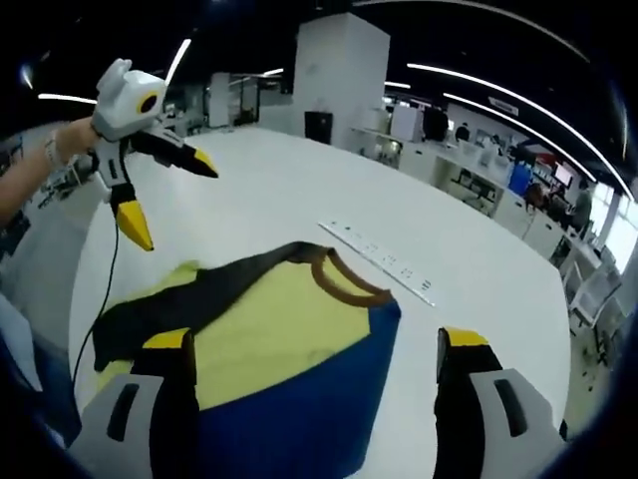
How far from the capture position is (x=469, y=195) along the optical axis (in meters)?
3.113

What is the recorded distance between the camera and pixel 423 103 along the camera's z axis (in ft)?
12.408

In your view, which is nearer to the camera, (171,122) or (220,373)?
(220,373)

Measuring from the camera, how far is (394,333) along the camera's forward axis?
248 mm

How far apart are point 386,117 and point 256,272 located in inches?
102.24

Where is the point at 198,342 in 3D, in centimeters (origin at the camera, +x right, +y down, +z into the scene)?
(-14.3, 12.6, 20.9)

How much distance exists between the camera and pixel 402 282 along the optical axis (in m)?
0.333

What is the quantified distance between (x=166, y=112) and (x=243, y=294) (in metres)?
6.307

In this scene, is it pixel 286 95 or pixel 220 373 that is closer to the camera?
pixel 220 373

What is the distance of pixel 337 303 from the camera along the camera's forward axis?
285mm

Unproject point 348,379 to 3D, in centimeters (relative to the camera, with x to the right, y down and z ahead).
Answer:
(3.7, 15.4, 19.4)

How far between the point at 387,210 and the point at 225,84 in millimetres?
6528

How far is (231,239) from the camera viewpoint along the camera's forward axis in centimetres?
39.0

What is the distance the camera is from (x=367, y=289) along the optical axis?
1.021 feet

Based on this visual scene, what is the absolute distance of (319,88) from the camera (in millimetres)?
2471

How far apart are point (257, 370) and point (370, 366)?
0.422 ft

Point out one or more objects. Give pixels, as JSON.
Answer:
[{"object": "bare forearm", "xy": [30, 175]}]

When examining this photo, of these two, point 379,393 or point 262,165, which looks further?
point 262,165
